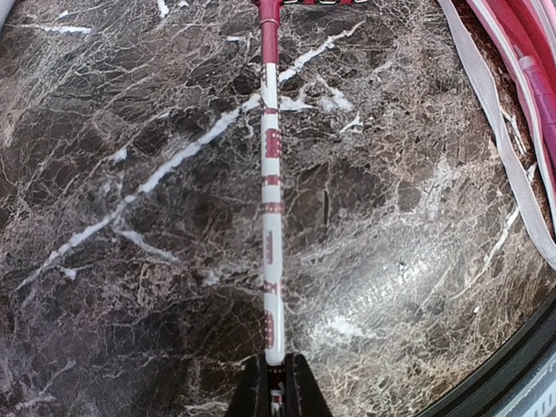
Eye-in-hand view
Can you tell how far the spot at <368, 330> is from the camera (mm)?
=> ~145mm
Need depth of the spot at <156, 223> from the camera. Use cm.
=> ~14.3cm
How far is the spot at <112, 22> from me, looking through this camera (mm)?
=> ~154mm
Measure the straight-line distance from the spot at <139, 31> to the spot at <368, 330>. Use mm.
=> ~224mm
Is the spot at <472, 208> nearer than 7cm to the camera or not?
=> nope
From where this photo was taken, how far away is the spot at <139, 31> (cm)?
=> ~15.4cm
